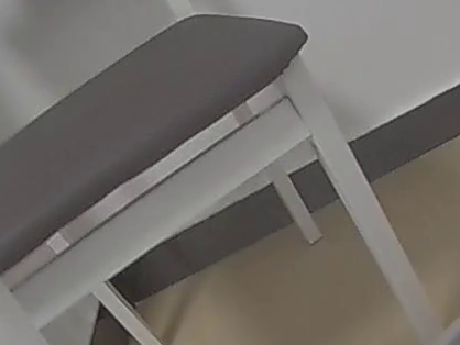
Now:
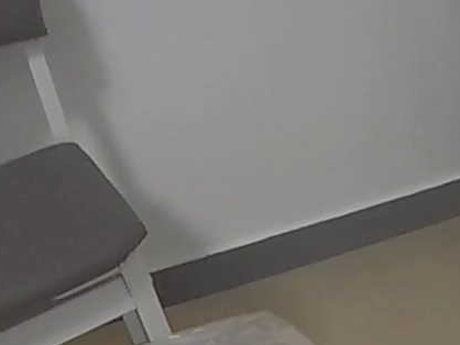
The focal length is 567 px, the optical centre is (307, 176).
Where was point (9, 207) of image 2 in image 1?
[143, 74]
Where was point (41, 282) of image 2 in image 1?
[193, 107]
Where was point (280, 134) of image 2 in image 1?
out of view
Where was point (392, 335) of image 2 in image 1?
out of view
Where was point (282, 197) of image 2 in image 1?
[439, 49]
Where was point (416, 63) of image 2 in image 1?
out of view
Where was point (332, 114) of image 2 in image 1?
out of view
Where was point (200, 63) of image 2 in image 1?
out of view
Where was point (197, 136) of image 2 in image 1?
out of view
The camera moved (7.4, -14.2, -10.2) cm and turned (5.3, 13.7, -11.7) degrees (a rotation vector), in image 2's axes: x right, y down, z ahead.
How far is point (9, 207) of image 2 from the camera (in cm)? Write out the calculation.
Same point in image 1: (143, 74)
Lens distortion: too large to triangulate
Depth by eye: about 64.4 cm
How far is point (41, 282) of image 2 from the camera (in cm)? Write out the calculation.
Same point in image 1: (193, 107)
Lens distortion: too large to triangulate
Depth by eye: about 50.1 cm
